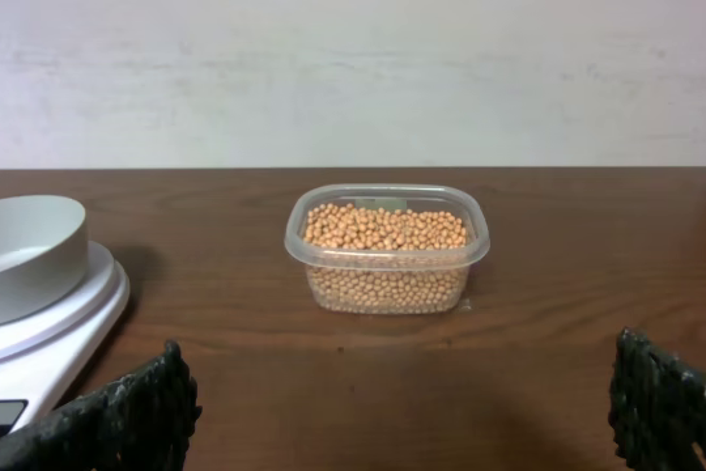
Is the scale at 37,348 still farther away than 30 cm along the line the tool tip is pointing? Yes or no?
No
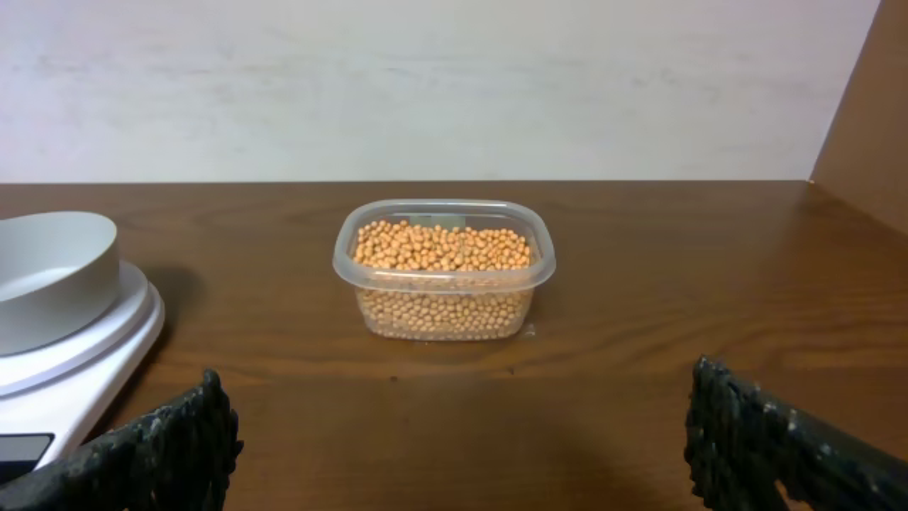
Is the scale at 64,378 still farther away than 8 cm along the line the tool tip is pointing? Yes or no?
Yes
